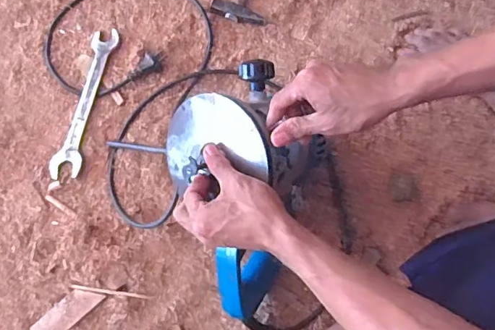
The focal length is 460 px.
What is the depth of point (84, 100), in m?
0.693
